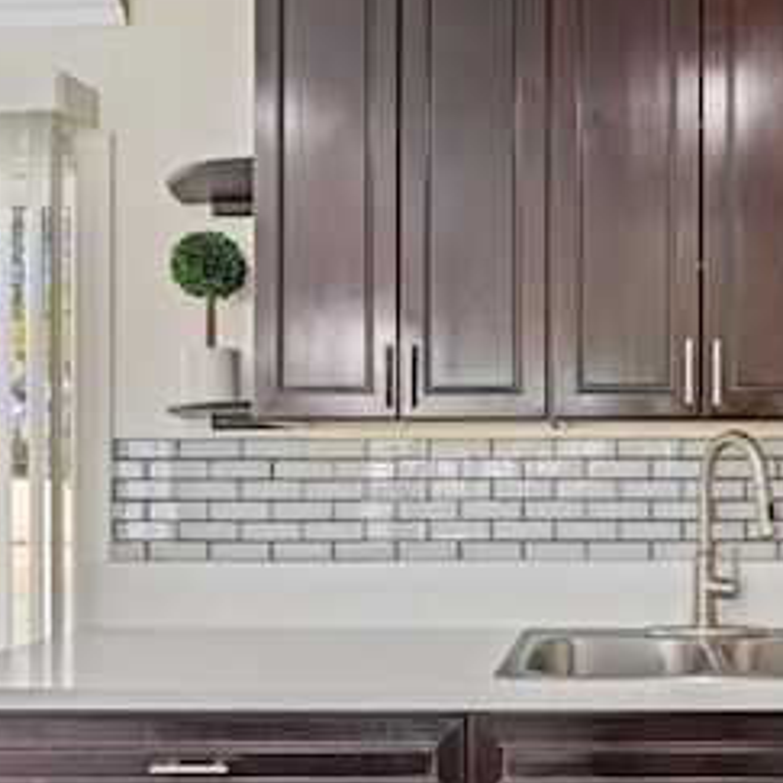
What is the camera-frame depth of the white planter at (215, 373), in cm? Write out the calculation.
Edge pixels: (182, 376), (242, 376)
Real span across the view ≈ 12.3 cm
Apparent span = 242 - 182 = 60 px
Focal length ≈ 1280 px
Depth = focal length × real span / apparent span = 1280 × 12.3 / 60 = 262.4 cm
